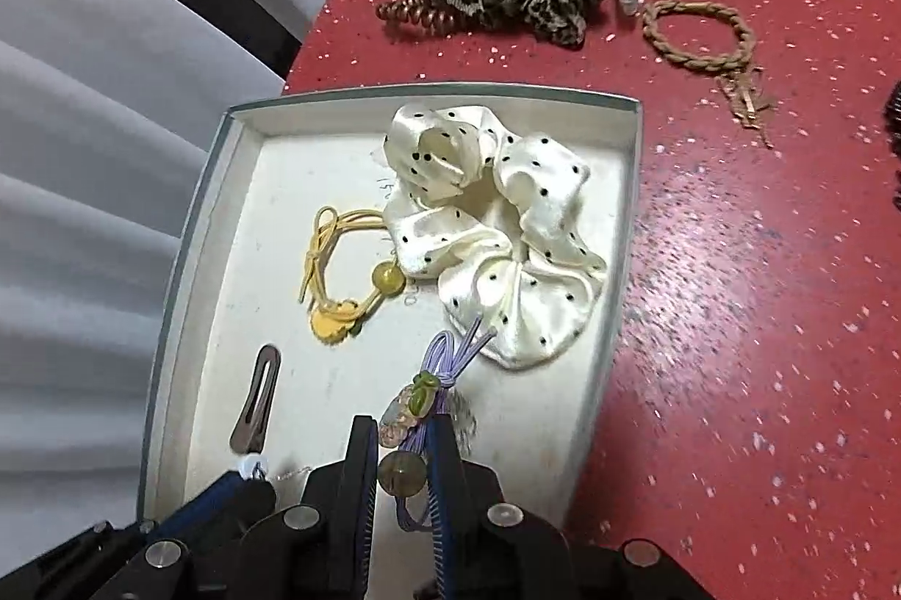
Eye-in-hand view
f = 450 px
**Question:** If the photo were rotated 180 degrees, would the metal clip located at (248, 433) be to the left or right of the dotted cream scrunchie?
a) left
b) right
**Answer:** b)

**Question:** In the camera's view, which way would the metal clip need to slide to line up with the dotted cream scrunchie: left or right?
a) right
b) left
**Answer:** a)

